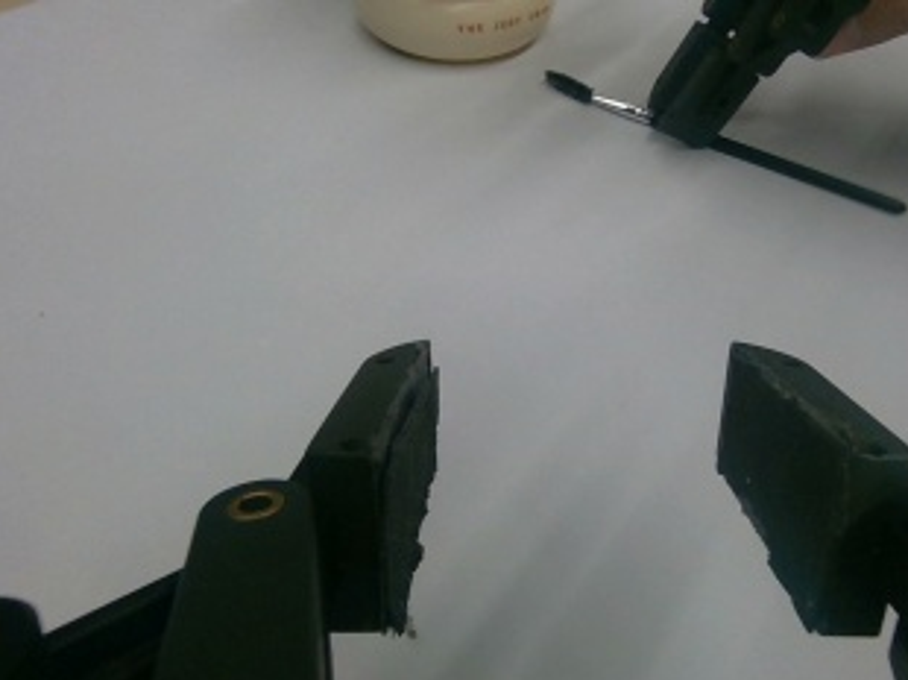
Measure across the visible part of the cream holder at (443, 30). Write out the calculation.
Real size ≈ 8.2 cm
Opposite edges: (370, 30), (540, 30)
Apparent size = 540 - 370 = 170 px
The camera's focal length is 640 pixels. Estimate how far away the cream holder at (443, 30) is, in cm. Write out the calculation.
Depth = focal length × real size / apparent size = 640 × 8.2 / 170 = 30.9 cm
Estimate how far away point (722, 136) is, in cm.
28.6
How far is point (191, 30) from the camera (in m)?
0.32
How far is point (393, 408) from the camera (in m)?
0.08
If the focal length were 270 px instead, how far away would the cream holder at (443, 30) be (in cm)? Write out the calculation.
Depth = focal length × real size / apparent size = 270 × 8.2 / 170 = 13.0 cm
